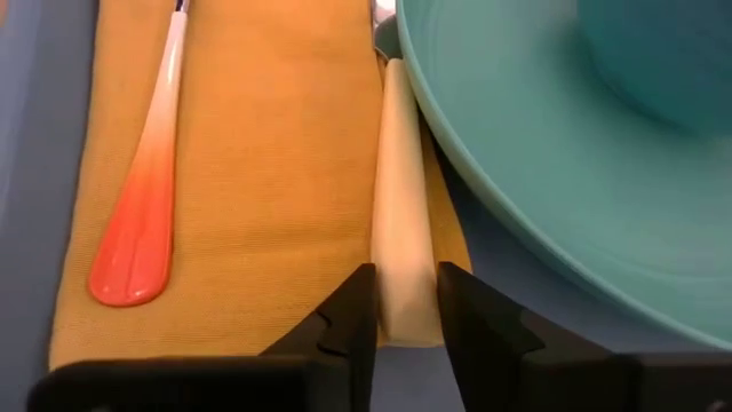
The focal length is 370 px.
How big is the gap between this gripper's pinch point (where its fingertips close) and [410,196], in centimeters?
2.5

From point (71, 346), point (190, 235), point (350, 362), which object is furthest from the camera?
point (190, 235)

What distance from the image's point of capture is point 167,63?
5.44 inches

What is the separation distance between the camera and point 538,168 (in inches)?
5.74

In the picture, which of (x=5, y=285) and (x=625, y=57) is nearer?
(x=5, y=285)

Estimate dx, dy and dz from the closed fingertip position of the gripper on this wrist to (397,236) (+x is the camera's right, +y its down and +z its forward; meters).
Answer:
(-0.002, -0.011, 0.000)

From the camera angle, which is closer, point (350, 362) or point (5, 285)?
point (350, 362)

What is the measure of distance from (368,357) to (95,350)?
0.237 ft

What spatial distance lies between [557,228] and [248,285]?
11.0 centimetres

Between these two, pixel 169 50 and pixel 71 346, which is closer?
pixel 71 346

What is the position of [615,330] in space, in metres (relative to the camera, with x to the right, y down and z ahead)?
(0.091, 0.044, 0.135)

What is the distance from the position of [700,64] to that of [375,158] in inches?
4.50

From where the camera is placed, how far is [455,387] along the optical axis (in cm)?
11.8

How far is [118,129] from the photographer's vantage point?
0.417ft

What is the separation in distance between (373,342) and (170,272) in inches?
2.59

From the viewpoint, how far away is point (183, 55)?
144 mm

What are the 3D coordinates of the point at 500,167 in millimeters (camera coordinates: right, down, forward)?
(50, -16, 142)

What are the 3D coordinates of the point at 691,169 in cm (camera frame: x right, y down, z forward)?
(13.7, -1.7, 15.6)

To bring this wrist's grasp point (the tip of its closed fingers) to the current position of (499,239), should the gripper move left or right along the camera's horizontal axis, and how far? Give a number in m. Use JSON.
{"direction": "right", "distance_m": 0.040}

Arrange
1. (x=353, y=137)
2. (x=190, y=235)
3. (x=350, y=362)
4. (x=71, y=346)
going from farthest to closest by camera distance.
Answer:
(x=353, y=137) > (x=190, y=235) > (x=71, y=346) > (x=350, y=362)

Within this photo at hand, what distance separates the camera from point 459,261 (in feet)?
0.401

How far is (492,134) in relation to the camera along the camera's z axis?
0.147m

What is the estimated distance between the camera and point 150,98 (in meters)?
0.134

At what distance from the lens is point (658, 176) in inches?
6.03

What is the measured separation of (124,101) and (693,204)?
0.225 metres

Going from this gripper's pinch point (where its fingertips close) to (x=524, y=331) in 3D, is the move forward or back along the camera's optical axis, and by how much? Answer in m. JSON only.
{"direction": "back", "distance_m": 0.044}

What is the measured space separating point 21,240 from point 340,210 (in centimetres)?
9.1
